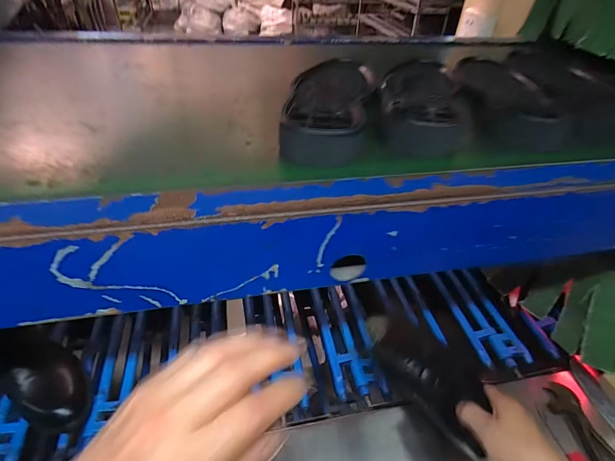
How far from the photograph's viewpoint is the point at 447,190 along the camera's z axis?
252mm

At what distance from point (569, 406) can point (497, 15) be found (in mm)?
781

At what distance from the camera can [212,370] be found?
0.200 meters

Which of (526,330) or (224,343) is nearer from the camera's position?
(224,343)

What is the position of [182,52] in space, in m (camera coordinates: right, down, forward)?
(-0.181, -0.259, 0.504)

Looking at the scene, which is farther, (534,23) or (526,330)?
(526,330)

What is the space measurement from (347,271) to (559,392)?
0.527m

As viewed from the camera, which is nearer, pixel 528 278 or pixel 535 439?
pixel 535 439

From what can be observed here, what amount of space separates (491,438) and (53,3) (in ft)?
9.513

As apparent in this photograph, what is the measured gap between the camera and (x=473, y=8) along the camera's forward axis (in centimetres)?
80.6

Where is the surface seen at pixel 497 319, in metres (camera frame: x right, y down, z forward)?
(0.403, 0.189, 0.737)

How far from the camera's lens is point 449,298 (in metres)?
0.768

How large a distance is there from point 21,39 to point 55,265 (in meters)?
0.511

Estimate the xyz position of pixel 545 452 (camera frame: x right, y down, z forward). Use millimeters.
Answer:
(245, 229, 358)

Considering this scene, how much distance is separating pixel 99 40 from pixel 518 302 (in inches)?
35.63

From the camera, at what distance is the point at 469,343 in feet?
2.263

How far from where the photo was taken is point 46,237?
19.5cm

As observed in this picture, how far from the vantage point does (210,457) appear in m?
0.172

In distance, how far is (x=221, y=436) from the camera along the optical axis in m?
0.178

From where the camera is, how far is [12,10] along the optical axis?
1.018 meters

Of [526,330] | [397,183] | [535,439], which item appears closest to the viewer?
[397,183]

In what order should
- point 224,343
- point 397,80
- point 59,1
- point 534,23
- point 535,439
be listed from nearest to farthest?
point 224,343, point 535,439, point 397,80, point 534,23, point 59,1

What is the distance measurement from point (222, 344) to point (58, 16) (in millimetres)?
2800
